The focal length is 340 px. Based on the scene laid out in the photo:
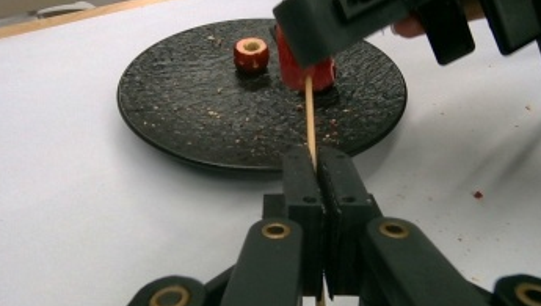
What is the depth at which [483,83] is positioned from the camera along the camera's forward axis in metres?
0.29

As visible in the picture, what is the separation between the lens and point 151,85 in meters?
0.25

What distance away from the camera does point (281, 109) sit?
0.25 metres

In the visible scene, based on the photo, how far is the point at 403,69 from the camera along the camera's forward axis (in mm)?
310

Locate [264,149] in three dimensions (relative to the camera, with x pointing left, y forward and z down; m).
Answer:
(0.004, 0.206, -0.002)

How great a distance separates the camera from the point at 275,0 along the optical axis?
1.435 feet

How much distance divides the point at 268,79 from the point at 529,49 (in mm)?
279

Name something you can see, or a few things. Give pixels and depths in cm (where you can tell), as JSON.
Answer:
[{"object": "thin wooden skewer", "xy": [308, 116]}, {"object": "black round plate", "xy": [181, 116], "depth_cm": 23.1}]

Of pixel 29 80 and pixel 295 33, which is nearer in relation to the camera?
pixel 295 33

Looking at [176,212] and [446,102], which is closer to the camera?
[176,212]

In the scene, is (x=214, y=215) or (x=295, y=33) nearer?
(x=295, y=33)

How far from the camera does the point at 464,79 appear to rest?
298 millimetres

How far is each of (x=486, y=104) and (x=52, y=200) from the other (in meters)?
0.31

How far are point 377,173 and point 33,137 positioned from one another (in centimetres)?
23.1

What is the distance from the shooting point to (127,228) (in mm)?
180

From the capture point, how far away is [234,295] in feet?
0.18

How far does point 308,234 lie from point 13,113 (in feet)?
0.88

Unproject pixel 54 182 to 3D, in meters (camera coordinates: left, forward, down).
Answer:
(0.129, 0.204, 0.018)
